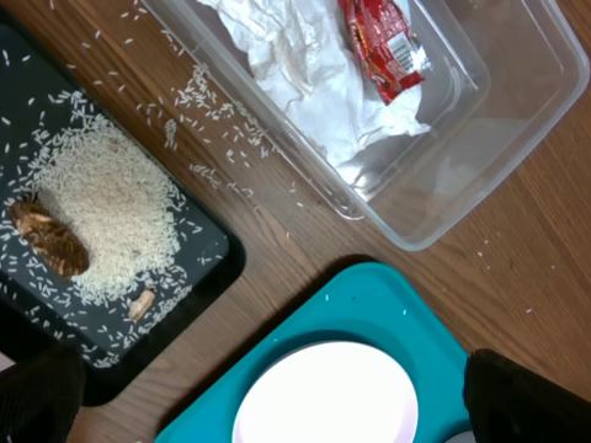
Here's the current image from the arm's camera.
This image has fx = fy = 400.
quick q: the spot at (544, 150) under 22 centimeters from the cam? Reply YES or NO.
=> NO
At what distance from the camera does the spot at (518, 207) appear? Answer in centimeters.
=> 41.4 centimeters or so.
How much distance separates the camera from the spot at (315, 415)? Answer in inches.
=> Close to 15.5 inches.
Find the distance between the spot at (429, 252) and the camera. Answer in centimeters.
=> 39.8 centimeters from the camera.
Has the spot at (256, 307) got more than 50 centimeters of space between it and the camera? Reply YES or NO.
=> NO
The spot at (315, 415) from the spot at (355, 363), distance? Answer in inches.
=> I get 2.6 inches.
